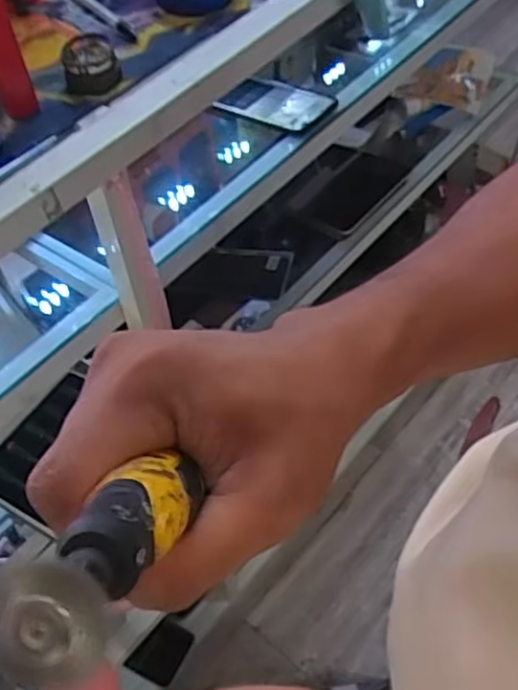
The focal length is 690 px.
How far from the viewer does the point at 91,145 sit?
17.52 inches

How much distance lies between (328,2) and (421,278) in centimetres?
36.1

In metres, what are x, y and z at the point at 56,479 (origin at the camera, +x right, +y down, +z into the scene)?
(-0.057, 0.038, 0.192)

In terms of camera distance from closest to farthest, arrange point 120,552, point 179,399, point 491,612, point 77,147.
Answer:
1. point 120,552
2. point 179,399
3. point 491,612
4. point 77,147

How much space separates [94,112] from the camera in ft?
1.502

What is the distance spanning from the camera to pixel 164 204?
1.053m

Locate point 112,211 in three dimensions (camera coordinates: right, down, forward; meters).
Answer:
(-0.108, -0.098, 0.506)

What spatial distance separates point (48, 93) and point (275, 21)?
0.607 feet

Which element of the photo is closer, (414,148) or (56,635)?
(56,635)

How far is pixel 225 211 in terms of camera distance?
27.07 inches

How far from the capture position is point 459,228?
33.3cm

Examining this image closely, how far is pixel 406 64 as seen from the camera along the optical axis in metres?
0.845

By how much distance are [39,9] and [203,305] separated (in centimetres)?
47.7

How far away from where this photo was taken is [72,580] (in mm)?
121

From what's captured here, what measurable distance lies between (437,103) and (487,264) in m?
0.948

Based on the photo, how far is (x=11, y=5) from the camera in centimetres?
52.4

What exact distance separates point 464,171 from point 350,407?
3.992 feet

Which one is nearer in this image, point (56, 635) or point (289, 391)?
point (56, 635)

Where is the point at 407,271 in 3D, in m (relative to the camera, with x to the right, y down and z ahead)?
(0.063, -0.031, 0.297)

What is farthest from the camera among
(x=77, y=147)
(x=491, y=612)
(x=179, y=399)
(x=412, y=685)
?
(x=77, y=147)

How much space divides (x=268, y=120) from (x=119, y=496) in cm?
66.7

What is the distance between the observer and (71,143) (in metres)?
0.443
